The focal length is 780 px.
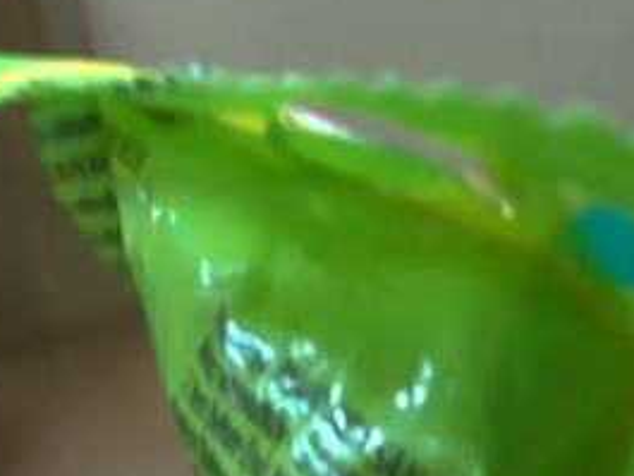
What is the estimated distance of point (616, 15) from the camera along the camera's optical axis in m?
0.21

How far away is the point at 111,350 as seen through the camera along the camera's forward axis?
791 mm

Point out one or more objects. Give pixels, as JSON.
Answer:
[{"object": "shiny green snack packet", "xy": [410, 371]}]

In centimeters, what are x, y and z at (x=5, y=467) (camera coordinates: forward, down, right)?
(62.0, 17.5, -23.6)

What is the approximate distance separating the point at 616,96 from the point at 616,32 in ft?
0.06

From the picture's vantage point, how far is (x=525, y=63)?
0.25m

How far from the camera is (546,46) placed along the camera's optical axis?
0.791ft

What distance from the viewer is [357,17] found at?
0.34 meters

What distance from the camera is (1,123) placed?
783mm

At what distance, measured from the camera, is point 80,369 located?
76.1cm

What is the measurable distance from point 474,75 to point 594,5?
6.4 cm

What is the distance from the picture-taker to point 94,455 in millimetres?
615

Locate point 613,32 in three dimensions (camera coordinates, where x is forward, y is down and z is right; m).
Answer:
(0.215, -0.059, 0.086)
